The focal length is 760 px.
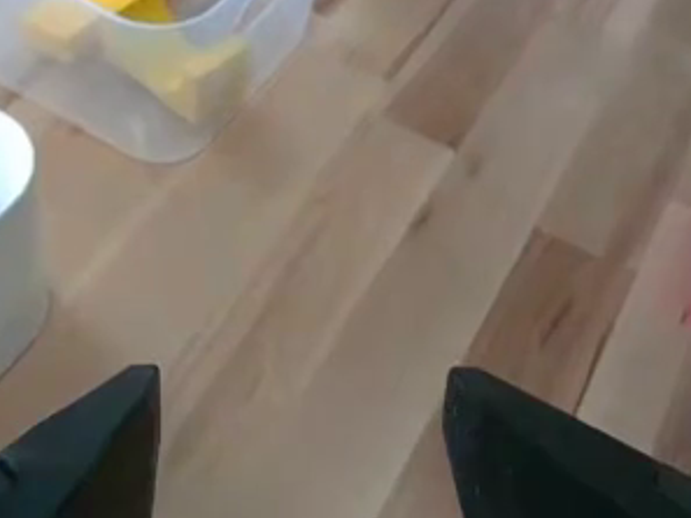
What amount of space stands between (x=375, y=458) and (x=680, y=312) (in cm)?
13.9

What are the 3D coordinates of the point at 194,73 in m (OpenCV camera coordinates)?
(-0.056, -0.068, 0.274)

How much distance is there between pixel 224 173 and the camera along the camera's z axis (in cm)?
31.9

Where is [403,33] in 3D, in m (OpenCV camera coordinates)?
(0.028, -0.112, 0.383)

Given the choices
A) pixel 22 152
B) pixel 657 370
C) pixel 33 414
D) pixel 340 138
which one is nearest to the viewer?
pixel 22 152

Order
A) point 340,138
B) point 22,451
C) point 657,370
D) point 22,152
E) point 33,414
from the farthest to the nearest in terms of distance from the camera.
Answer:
point 340,138, point 657,370, point 33,414, point 22,152, point 22,451

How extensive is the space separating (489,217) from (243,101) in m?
0.12

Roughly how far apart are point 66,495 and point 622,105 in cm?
35.9

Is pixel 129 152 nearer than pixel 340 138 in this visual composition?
Yes

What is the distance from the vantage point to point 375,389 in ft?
0.90

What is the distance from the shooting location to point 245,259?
29.7 centimetres

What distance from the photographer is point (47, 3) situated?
0.26 m

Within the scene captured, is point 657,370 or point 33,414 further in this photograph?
point 657,370

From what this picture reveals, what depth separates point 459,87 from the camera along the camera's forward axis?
14.45 inches

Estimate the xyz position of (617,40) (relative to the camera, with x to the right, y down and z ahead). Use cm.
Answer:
(13.5, -11.0, 40.1)

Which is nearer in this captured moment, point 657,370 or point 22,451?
point 22,451

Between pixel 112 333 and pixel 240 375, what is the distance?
0.05m

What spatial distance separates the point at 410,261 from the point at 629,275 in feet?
0.29

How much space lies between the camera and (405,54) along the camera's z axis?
375 millimetres

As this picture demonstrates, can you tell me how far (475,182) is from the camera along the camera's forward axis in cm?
33.6

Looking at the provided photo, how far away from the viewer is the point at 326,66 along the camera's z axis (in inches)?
14.30

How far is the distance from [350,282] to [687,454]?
0.13m

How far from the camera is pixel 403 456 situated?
263 millimetres
